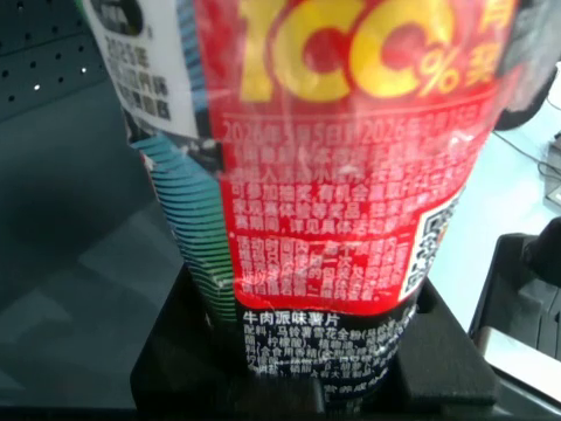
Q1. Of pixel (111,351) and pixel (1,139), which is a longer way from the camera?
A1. Of the pair pixel (111,351) and pixel (1,139), the one farther out is pixel (1,139).

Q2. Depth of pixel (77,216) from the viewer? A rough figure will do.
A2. Seen from the camera, pixel (77,216) lies at a depth of 272 millimeters.

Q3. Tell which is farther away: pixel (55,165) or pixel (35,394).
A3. Of pixel (55,165) and pixel (35,394), the one farther from the camera is pixel (55,165).

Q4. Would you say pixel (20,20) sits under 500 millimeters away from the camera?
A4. yes

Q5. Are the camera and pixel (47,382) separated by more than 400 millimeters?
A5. no

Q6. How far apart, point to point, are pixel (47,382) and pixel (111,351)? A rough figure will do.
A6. Pixel (111,351) lies at a distance from pixel (47,382) of about 35 millimeters.

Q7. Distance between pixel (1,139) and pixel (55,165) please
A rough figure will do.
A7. Measured in 3D, the distance from pixel (1,139) to pixel (55,165) is 47 millimeters.

